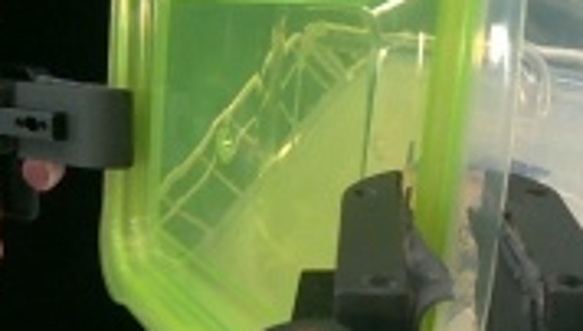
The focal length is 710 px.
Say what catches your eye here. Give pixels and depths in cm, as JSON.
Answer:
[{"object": "lid", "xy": [266, 80], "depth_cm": 18.3}]

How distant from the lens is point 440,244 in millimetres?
86

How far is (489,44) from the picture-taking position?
79 mm

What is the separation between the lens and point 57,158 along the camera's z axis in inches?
8.71

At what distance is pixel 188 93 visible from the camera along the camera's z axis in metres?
0.20

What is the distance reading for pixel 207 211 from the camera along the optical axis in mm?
200

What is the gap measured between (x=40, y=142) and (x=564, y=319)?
18.5cm

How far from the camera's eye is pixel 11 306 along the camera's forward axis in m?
1.17

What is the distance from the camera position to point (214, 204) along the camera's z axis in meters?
0.20

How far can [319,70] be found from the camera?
17.1cm

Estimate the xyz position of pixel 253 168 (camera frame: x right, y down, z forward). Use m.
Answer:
(-0.009, 0.001, 0.188)

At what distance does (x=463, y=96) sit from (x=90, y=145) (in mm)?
154

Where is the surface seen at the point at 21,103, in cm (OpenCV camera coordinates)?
(-8.0, -1.8, 22.7)
